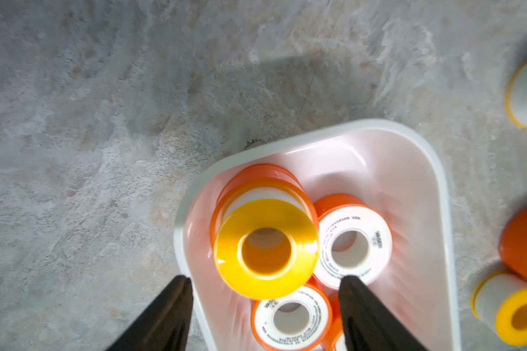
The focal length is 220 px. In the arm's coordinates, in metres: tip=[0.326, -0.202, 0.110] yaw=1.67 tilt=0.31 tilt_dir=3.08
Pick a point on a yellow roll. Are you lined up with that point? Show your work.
Yellow roll: at (251, 252)
Going straight down, the gripper lands at: (263, 237)
Gap right in the picture ≈ -0.007 m
Gap up in the picture ≈ -0.005 m
Picture right, in the arm's axes = (cos(yaw), sin(yaw)) = (cos(1.67), sin(1.67)) = (-0.099, 0.995)
Picture up, in the arm's axes = (-sin(yaw), cos(yaw)) = (-0.995, -0.099)
Move = gap right × picture right + gap up × picture up = -0.007 × (-0.099, 0.995) + (-0.005) × (-0.995, -0.099) = (0.006, -0.006) m
Target = tip + move = (0.326, -0.202) + (0.006, -0.006) = (0.332, -0.208) m
Distance to move = √(0.006² + (-0.006)²) = 0.008 m
Lined up (within 0.02 m)? 0.008 < 0.02, so yes
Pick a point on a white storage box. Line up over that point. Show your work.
White storage box: at (369, 158)
Going straight down, the gripper lands at: (263, 237)
Gap right in the picture ≈ 0.094 m
Gap up in the picture ≈ 0.036 m
Picture right, in the arm's axes = (cos(yaw), sin(yaw)) = (cos(1.67), sin(1.67)) = (-0.099, 0.995)
Picture up, in the arm's axes = (-sin(yaw), cos(yaw)) = (-0.995, -0.099)
Move = gap right × picture right + gap up × picture up = 0.094 × (-0.099, 0.995) + 0.036 × (-0.995, -0.099) = (-0.045, 0.090) m
Target = tip + move = (0.326, -0.202) + (-0.045, 0.090) = (0.281, -0.112) m
Distance to move = √((-0.045)² + 0.090²) = 0.101 m
Already lined up (within 0.02 m)? 0.101 ≥ 0.02, so no
